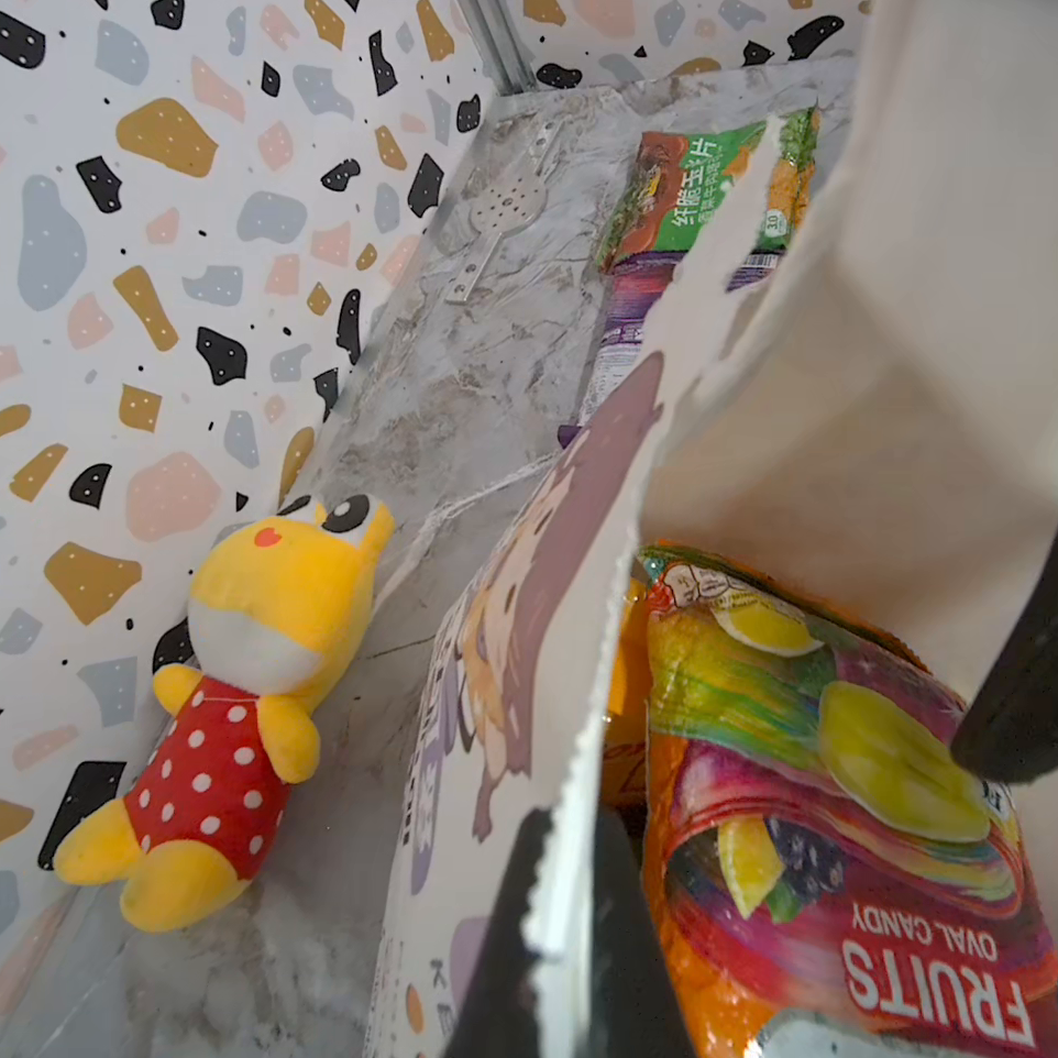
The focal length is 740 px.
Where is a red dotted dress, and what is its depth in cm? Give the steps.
Position in the image: (210, 792)
Edge pixels: (154, 753), (283, 809)
Span in the image = √((283 − 154)² + (809 − 753)²) = 141 px
True span ≈ 6.9 cm
Depth = focal length × true span / span in the image = 740 × 6.9 / 141 = 36.2 cm
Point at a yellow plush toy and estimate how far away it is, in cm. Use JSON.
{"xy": [283, 590], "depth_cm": 36.9}
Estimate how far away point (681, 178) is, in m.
0.52
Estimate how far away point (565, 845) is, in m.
0.08
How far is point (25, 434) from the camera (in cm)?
39.2
